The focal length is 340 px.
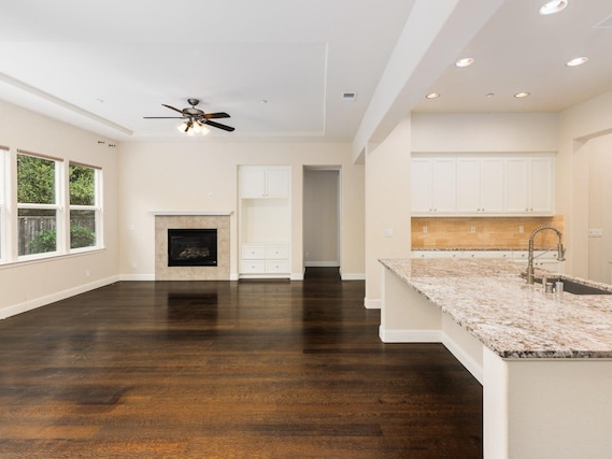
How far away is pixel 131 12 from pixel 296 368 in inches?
124

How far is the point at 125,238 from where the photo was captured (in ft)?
23.6

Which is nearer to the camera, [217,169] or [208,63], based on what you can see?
[208,63]

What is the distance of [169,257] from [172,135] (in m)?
2.47

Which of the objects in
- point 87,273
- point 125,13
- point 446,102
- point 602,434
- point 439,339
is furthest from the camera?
point 87,273

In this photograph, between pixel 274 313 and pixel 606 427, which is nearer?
pixel 606 427

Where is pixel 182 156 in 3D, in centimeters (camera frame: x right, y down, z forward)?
(-259, -153, 720)

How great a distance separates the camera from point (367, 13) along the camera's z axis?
8.29ft

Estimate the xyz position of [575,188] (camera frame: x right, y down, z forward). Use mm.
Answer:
(3939, -596, 4846)

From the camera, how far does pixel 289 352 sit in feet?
10.9

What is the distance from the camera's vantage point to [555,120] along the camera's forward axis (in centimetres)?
504

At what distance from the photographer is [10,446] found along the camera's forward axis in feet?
6.65

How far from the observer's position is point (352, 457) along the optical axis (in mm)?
1870

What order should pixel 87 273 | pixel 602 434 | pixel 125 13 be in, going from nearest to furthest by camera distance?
pixel 602 434 < pixel 125 13 < pixel 87 273

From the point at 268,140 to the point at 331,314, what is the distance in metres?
3.87

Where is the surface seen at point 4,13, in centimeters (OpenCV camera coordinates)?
(-235, -169, 272)

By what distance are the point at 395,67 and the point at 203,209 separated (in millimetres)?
5256

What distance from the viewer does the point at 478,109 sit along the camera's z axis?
490cm

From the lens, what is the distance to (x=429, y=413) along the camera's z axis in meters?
2.25

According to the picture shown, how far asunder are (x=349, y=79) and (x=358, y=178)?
3468 millimetres

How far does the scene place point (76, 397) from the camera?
101 inches

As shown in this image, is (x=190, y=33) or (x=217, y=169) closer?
(x=190, y=33)

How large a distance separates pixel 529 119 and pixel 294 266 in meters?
4.84
